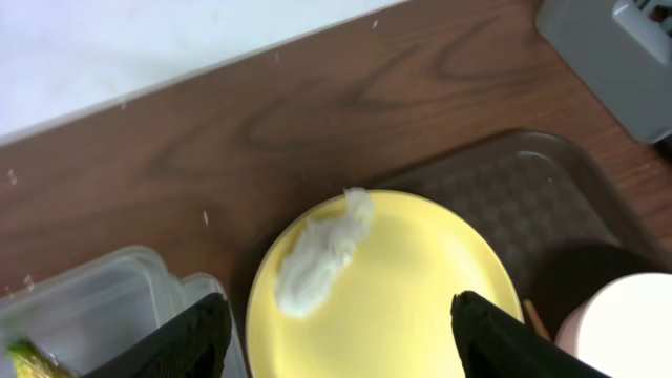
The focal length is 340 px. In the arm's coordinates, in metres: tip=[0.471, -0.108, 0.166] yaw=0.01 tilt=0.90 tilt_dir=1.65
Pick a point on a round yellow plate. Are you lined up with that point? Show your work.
Round yellow plate: pixel (376, 335)
Spot straight below the gripper: (358, 333)
Offset right in the image ≈ 0.013 m
Offset up in the image ≈ -0.002 m
Image right, in the arm's axes = (cos(yaw), sin(yaw)) = (cos(0.01), sin(0.01)) = (1.000, 0.010)
Image up, in the arm's axes = (-sin(yaw), cos(yaw)) = (-0.010, 1.000)
Move = offset right · image right + offset up · image up = 0.013 · (1.000, 0.010) + (-0.002) · (-0.010, 1.000) = (0.013, -0.002) m
New position = tip + move = (0.471, -0.108) + (0.013, -0.002) = (0.484, -0.110) m
Length of the move = √(0.013² + (-0.002)²) = 0.013 m
Lined up (within 0.02 m)? 0.013 < 0.02, so yes
